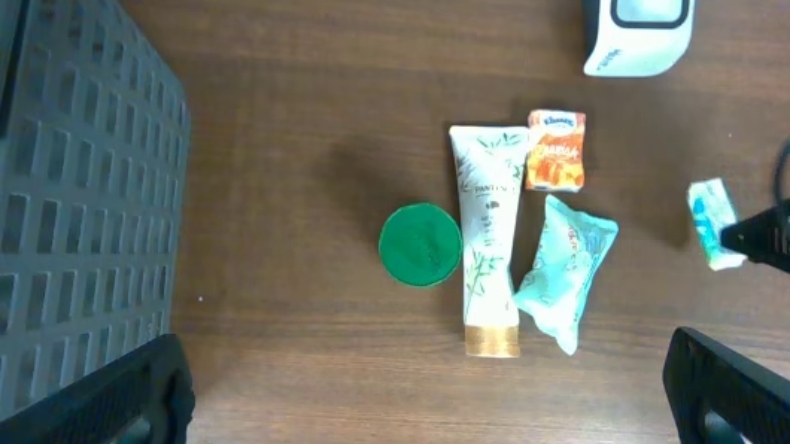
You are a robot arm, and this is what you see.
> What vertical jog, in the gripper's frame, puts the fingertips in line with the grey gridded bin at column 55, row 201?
down: 47 mm
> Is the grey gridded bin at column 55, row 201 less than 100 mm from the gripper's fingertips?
no
